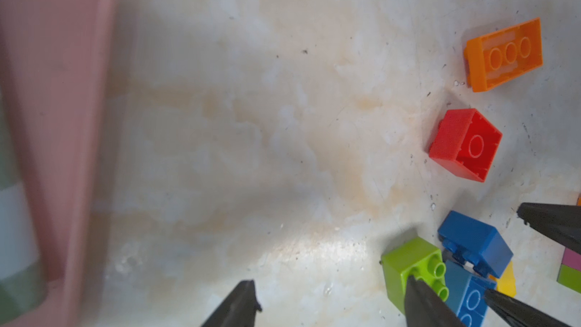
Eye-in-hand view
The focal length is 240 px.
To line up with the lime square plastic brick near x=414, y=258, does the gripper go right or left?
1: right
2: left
1
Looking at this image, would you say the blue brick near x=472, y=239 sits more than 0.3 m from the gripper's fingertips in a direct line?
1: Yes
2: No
2
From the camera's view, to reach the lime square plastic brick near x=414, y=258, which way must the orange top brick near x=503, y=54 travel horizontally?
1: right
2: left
2
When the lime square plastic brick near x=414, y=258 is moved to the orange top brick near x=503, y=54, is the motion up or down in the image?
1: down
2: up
2
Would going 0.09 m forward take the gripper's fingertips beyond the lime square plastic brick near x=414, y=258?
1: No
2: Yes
2
